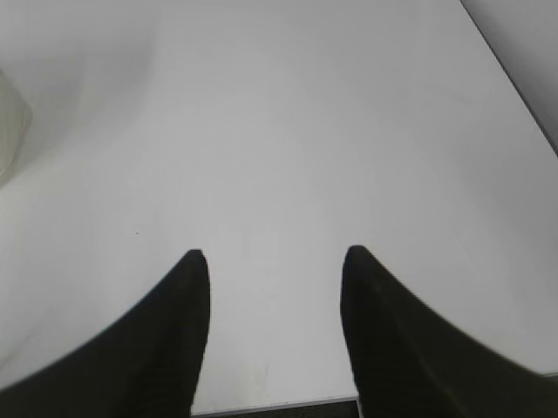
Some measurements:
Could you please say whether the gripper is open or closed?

The gripper is open, with a clear gap between its two fingers.

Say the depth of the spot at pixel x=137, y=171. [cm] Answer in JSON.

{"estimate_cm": 41.3}

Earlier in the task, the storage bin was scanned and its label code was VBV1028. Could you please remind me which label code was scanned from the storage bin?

The label code scanned from the storage bin was VBV1028.

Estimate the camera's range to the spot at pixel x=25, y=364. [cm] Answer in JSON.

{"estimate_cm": 31.0}

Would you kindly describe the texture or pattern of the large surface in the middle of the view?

It looks smooth and plain, with no obvious pattern.

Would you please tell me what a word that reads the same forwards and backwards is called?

A word that reads the same forwards and backwards is called a palindrome.

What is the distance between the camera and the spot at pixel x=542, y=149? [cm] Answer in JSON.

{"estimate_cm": 39.3}

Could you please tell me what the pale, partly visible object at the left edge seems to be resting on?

The white surface

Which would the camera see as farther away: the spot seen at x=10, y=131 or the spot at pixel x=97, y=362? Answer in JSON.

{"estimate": "spot seen at x=10, y=131"}

